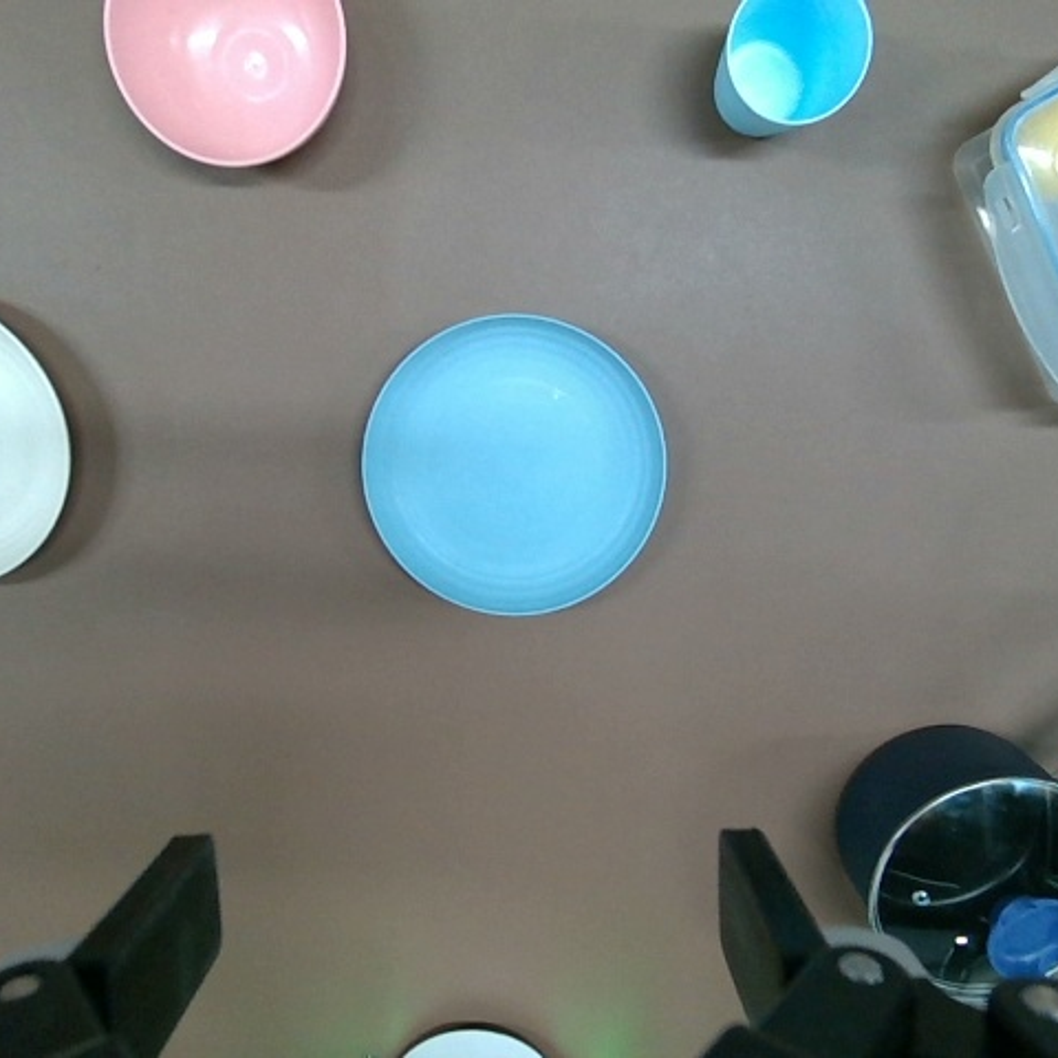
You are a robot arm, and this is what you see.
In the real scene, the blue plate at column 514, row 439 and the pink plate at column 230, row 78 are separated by 283 mm, point to point.
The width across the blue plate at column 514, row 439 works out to 199 mm.
